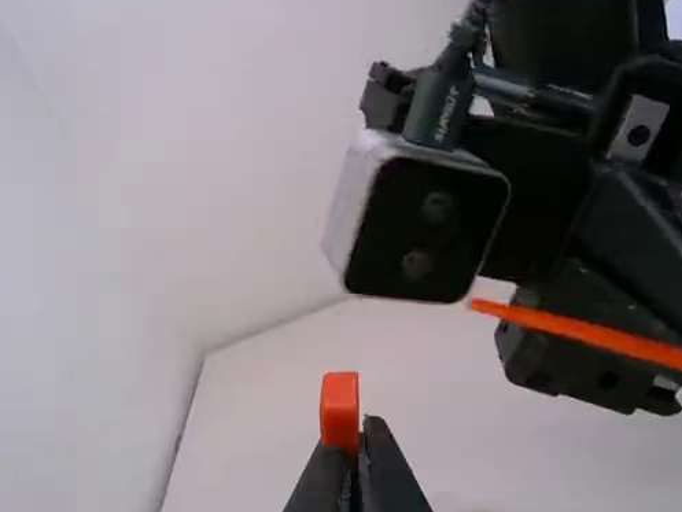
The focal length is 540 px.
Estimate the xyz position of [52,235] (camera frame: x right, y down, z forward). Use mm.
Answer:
(-389, -28, 727)

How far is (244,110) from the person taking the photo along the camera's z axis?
87.9 cm

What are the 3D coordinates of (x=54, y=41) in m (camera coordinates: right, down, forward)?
(-0.438, -0.327, 0.820)

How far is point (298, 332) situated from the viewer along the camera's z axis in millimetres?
965

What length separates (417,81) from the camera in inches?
5.65

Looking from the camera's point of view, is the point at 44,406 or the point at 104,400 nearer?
the point at 44,406

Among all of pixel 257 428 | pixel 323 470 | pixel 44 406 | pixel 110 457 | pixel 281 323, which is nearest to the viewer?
pixel 323 470

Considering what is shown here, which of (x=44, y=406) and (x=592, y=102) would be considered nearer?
(x=592, y=102)

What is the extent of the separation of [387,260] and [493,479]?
46.5cm

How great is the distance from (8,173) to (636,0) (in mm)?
726

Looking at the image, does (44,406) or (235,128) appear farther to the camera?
(235,128)

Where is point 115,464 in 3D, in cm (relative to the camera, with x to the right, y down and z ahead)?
(-27.5, 25.5, 65.6)

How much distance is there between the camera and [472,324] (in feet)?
2.558

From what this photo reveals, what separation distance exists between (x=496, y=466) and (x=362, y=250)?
0.479m

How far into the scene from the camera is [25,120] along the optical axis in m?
0.774

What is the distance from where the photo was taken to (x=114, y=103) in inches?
33.84

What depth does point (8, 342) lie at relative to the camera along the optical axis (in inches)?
22.45

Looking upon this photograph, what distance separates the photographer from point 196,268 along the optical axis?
97.2 centimetres

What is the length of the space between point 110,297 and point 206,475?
0.297m

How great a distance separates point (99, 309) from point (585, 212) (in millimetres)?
745

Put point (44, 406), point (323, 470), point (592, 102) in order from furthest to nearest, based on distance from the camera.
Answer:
point (44, 406), point (592, 102), point (323, 470)

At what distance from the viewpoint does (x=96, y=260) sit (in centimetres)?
80.5

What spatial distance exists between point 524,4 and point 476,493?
1.512ft
